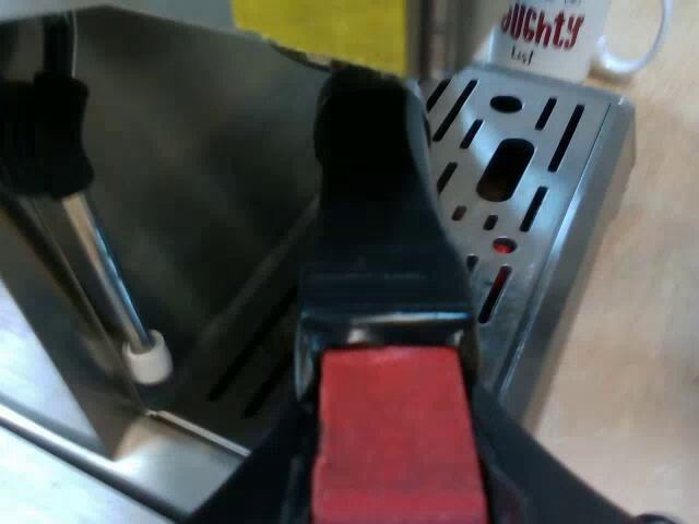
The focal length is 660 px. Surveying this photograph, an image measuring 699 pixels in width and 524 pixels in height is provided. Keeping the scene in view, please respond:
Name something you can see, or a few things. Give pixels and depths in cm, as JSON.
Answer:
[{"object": "dark handle", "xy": [377, 217], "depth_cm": 11.9}, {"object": "white mug", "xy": [557, 33], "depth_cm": 46.0}]

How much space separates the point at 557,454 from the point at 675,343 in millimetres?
95

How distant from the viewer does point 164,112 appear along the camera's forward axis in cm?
20.6

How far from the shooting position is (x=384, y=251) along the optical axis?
110 mm

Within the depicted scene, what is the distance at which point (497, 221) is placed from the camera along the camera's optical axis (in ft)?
1.05

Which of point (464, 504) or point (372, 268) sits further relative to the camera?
point (372, 268)

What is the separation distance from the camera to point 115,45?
0.580 feet

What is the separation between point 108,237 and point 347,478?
140 millimetres

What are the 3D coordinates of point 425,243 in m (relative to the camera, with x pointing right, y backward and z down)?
(0.011, -0.111, -0.006)

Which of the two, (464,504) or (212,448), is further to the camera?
(212,448)

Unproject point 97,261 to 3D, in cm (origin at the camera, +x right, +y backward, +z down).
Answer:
(-7.4, -18.8, -0.5)

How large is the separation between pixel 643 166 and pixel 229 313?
0.31m

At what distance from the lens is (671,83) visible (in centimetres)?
51.5

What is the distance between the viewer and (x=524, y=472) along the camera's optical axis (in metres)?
0.08

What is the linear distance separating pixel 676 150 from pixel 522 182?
0.592ft

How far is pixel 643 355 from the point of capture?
1.090ft

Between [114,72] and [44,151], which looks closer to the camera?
[44,151]

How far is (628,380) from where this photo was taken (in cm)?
32.2
